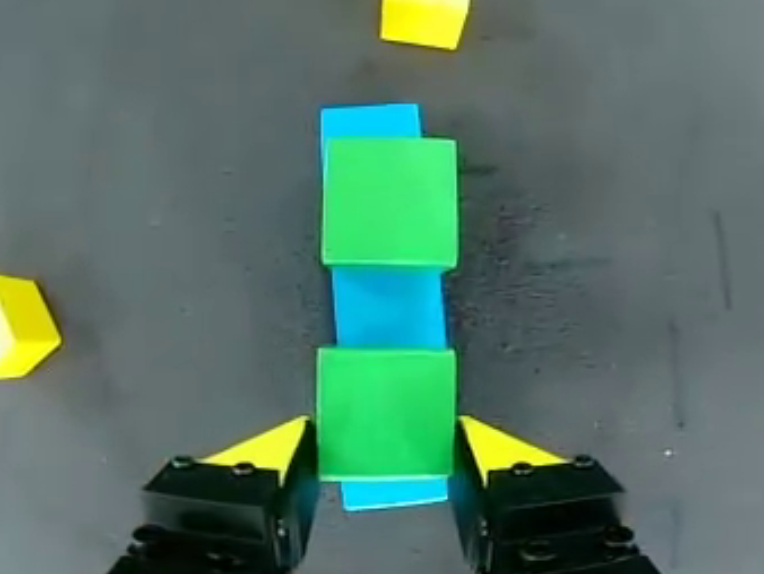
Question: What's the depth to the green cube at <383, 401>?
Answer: Roughly 99 mm

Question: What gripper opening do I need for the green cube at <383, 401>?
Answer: Roughly 29 mm

